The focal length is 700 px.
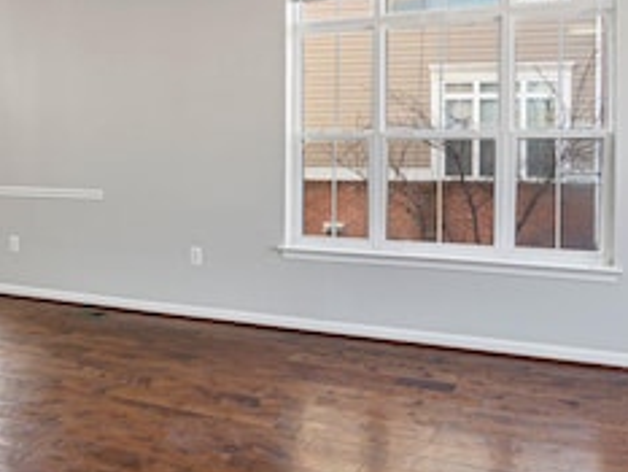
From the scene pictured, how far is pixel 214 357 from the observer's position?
4.12m

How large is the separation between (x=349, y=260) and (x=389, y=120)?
91 cm

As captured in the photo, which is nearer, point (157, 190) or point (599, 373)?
point (599, 373)

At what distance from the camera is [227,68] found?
4564mm

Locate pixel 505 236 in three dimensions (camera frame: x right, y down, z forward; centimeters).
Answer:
(109, -4, 424)

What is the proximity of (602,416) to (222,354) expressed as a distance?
1.97 metres

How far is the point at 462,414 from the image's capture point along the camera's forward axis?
11.1 ft

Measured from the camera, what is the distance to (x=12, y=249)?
18.1 ft

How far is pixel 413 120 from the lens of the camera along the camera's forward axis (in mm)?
4325

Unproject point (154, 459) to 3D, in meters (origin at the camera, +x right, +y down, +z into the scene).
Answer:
(-0.63, 0.83, 2.84)

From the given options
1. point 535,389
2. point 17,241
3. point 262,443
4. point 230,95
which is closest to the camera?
point 262,443

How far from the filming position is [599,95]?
394 cm

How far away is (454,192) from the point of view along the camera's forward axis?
4.33m

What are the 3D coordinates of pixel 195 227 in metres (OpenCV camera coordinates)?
(-0.84, -0.09, 4.85)

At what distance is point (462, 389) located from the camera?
3.70m

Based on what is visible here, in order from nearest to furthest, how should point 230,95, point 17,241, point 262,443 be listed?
point 262,443, point 230,95, point 17,241

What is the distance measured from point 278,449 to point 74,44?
11.4 feet

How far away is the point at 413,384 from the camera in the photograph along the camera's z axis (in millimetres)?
3758

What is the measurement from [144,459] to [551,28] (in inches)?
121

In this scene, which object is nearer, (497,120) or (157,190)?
(497,120)

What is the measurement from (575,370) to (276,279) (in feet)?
5.94

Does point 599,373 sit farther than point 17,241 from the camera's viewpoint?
No

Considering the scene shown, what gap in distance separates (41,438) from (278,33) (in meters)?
2.73
